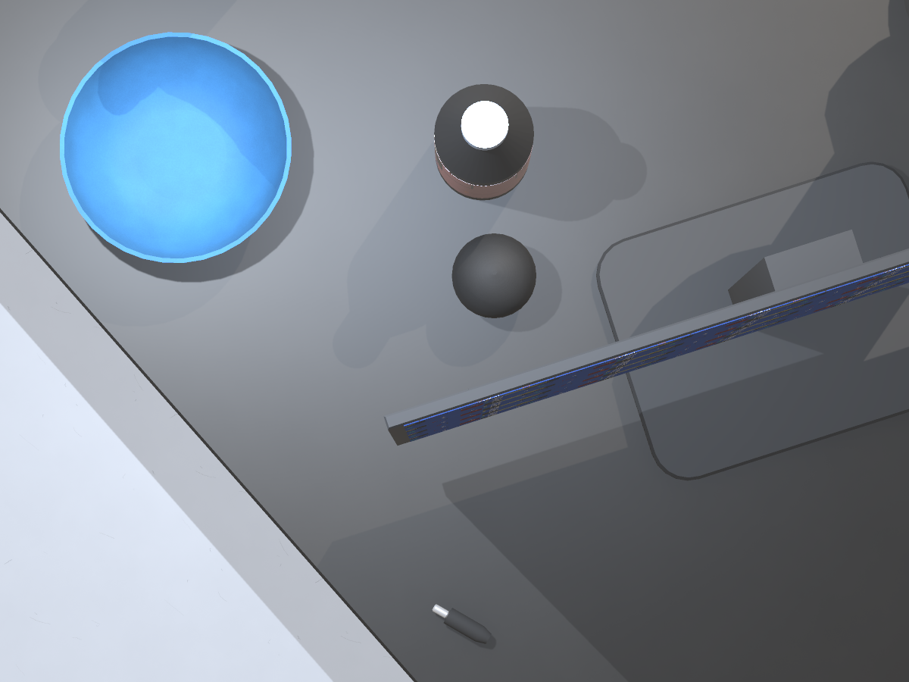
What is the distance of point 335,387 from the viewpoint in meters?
2.320

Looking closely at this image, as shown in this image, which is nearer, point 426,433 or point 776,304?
point 776,304

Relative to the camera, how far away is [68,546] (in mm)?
2965

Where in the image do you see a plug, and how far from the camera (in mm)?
(463, 624), 2299 mm

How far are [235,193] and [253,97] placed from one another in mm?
66

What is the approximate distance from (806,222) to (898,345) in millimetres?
104

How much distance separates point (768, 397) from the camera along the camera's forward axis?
7.577 ft

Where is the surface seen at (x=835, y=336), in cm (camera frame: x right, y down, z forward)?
(25.7, -0.3, 231.2)

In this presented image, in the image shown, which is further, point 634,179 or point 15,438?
point 15,438

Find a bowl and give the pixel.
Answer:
[175,147]

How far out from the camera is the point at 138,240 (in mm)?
2296

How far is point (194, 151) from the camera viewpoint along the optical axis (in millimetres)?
2325

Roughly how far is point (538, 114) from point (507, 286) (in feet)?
0.441

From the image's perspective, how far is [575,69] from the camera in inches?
91.81

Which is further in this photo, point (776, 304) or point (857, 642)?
point (857, 642)

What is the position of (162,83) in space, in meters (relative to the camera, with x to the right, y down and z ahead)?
(-0.198, -0.174, 2.321)

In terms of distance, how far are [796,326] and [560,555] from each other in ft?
0.729

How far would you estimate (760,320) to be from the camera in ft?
6.707

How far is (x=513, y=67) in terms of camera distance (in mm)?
2332
